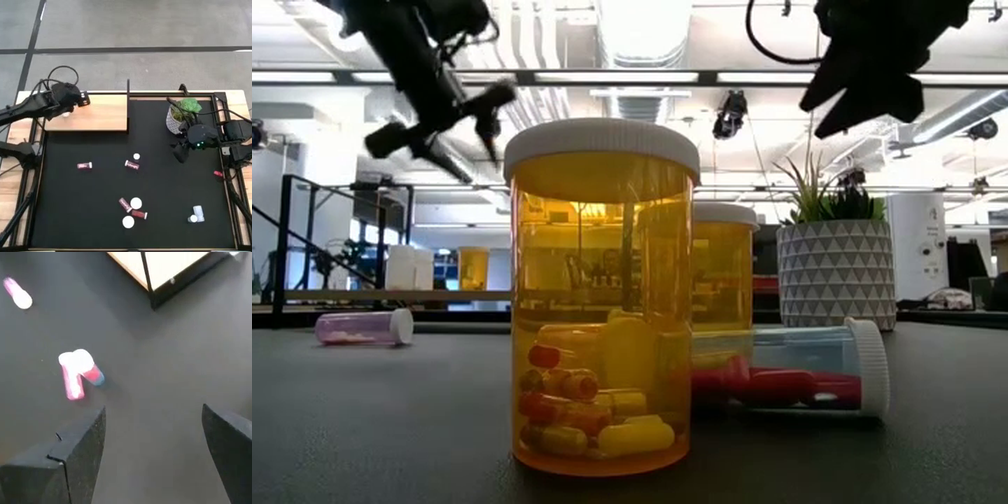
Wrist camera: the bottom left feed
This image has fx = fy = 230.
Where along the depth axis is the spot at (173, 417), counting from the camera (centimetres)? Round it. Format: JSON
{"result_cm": 29}
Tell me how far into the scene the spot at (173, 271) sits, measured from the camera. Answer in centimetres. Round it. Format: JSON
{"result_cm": 32}
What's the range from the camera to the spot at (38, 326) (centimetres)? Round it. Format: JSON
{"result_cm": 40}
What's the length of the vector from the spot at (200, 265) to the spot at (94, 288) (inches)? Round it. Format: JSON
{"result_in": 7}
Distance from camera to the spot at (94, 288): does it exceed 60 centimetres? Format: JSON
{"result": false}
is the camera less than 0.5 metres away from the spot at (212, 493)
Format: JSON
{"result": true}
